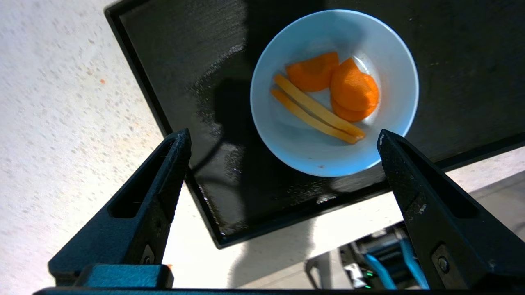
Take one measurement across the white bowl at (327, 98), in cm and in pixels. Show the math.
Actual size ≈ 12.7 cm
Edge pixels: (274, 154), (393, 30)
Size in the image = √((393 − 274)² + (154 − 30)²) = 172 px
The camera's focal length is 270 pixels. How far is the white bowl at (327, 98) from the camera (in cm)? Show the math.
Depth = focal length × actual size / size in the image = 270 × 12.7 / 172 = 19.9 cm
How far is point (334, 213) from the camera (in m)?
0.28
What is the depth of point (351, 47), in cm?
22.6
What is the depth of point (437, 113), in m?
0.26
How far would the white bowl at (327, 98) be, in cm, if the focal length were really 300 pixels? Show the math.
Depth = focal length × actual size / size in the image = 300 × 12.7 / 172 = 22.2 cm
